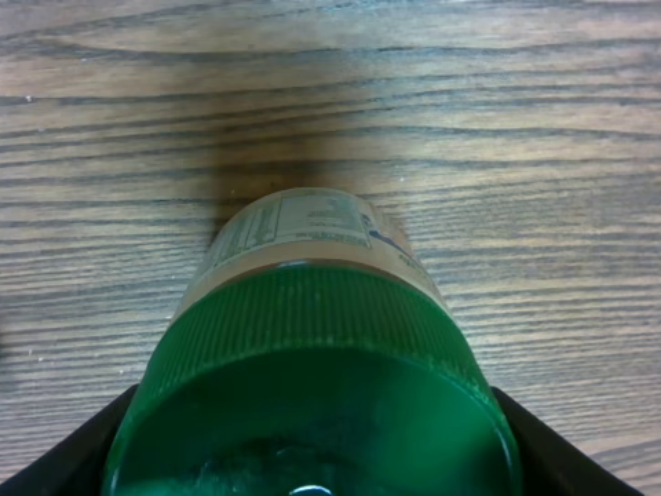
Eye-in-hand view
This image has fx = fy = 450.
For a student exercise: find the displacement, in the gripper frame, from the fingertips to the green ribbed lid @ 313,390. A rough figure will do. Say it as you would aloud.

Zero centimetres to the left; three centimetres up; two centimetres back

